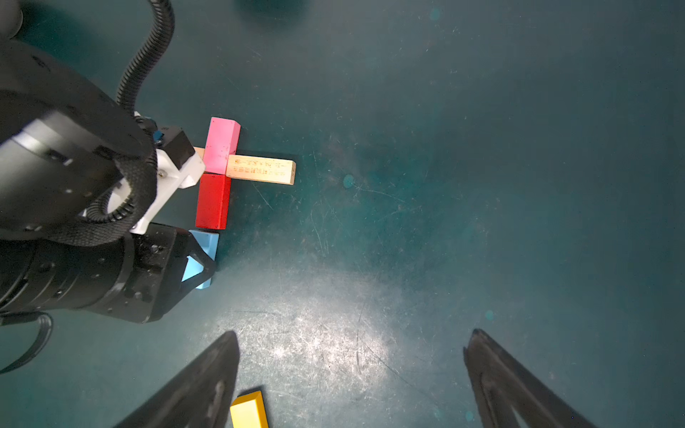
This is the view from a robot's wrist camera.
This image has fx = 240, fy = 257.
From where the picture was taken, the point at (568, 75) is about 29.0 centimeters away.
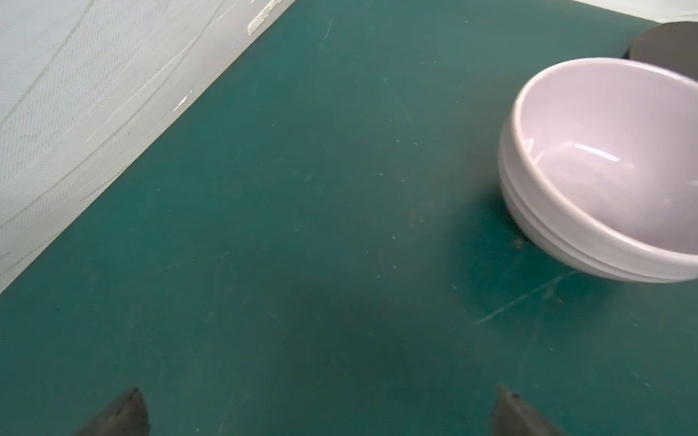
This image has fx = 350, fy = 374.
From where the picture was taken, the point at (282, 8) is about 40.4 centimeters away.
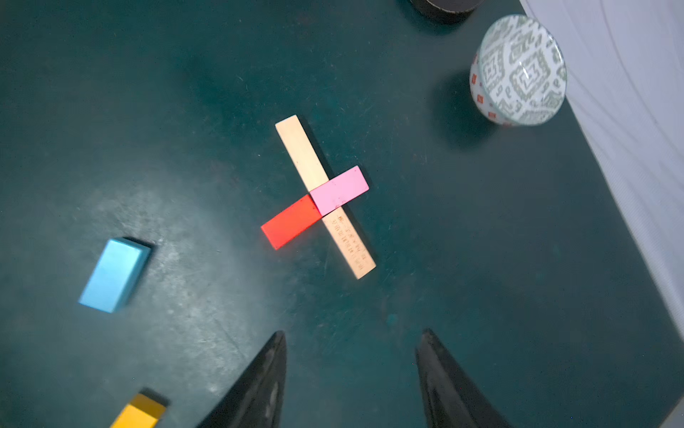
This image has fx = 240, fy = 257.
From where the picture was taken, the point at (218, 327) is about 25.3 centimeters away.
